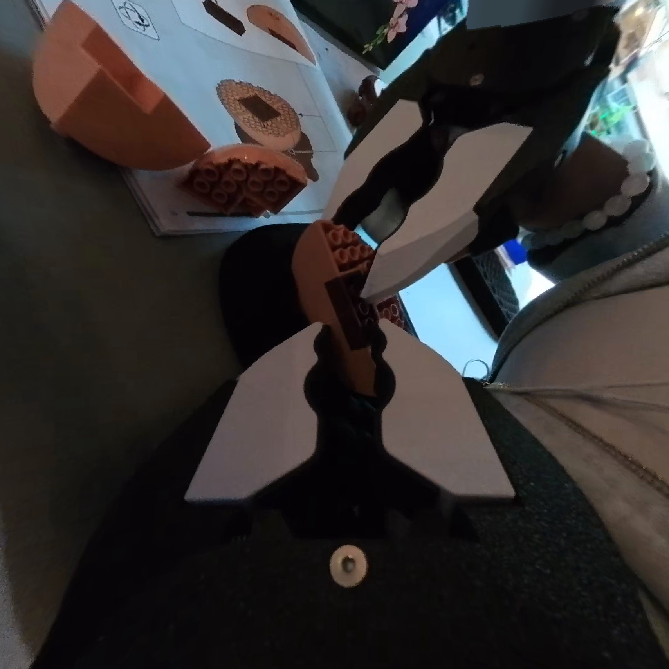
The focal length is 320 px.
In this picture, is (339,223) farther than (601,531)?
Yes

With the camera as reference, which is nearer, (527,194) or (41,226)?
(41,226)

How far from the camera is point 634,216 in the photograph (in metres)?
0.185

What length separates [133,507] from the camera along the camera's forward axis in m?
0.063

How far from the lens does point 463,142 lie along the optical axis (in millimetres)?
135

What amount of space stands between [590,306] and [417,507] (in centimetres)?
21.0

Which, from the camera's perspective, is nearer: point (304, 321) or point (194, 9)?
point (304, 321)

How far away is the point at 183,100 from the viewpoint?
0.161m

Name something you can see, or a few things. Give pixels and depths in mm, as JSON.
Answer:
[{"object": "brown brick", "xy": [345, 317], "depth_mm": 137}, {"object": "table", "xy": [54, 296], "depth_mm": 101}, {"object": "booklet", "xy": [201, 53], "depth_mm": 180}, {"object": "grey jacket", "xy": [603, 378], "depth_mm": 169}, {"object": "big tan half-round", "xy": [107, 105], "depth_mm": 109}]

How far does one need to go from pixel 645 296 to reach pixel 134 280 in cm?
26.5

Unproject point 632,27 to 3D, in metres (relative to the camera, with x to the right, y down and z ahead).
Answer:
(3.949, -4.044, 4.131)

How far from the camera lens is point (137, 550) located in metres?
0.056

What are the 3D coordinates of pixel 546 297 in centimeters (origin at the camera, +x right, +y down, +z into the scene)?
(16.0, -2.8, 22.9)

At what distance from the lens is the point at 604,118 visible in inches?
169.41

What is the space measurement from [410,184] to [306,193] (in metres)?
0.067

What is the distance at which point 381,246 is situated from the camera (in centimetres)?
13.2

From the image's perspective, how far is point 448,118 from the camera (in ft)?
0.517

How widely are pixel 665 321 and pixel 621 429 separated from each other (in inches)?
2.58
